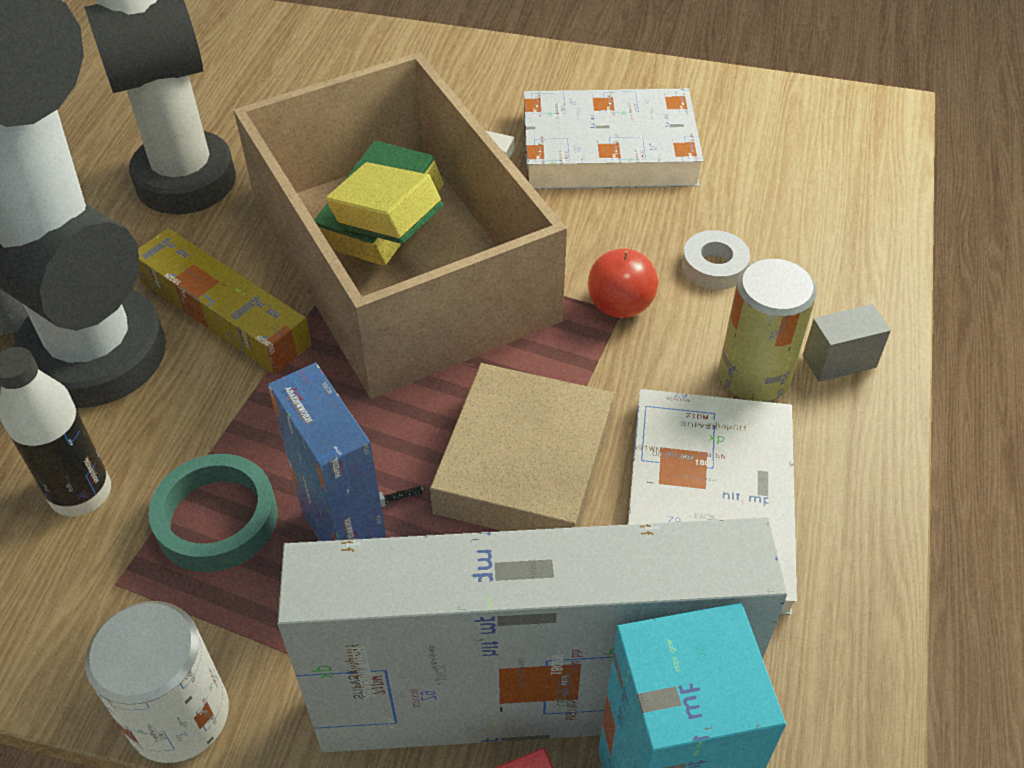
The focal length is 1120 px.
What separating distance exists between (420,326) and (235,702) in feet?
1.130

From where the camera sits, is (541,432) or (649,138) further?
(649,138)

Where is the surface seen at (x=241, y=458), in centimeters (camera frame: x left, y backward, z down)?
(22.7, -94.5, 6.3)

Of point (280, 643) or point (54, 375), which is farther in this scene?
point (54, 375)

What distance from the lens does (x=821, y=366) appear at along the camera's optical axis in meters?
1.016

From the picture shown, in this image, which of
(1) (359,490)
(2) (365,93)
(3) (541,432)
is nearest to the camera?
(1) (359,490)

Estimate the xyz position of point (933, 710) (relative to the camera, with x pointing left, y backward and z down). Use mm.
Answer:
(-669, -1784, 518)

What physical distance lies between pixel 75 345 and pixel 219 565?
0.247m

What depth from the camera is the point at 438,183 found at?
111.4cm

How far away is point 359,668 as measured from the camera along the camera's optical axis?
709 millimetres

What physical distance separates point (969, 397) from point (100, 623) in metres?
1.791

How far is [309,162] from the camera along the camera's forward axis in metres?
1.169

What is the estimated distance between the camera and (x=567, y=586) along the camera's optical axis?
672mm

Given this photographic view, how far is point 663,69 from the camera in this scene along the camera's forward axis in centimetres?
133.4

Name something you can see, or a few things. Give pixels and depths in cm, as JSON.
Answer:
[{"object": "bottle", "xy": [50, 436], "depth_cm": 86.0}, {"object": "box", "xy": [223, 301], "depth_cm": 104.0}]

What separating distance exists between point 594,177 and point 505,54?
26.0cm

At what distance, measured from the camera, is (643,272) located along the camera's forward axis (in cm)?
103.8

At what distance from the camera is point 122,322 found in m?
1.013
